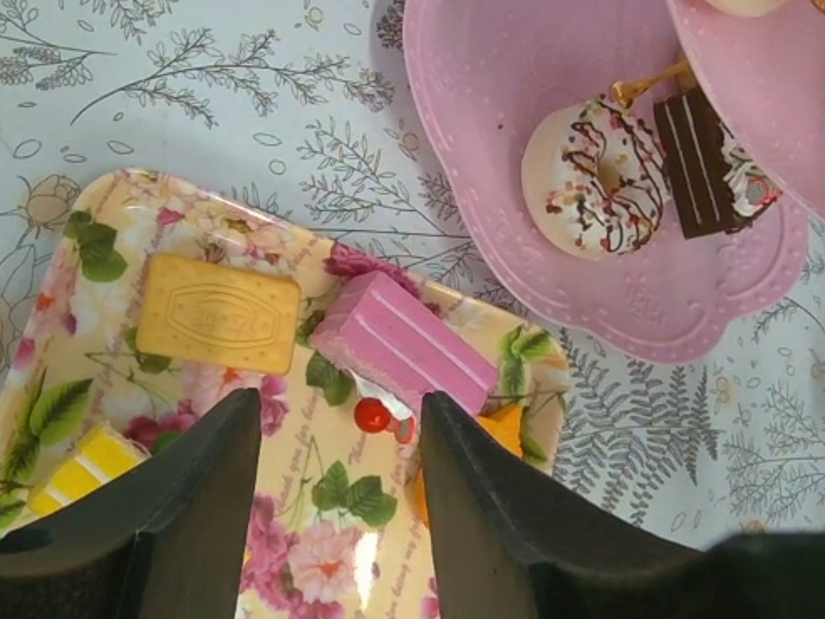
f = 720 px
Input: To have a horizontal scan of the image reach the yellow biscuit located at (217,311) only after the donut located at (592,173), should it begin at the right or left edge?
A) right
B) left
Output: A
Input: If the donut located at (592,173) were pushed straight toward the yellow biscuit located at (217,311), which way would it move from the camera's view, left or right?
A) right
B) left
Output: B
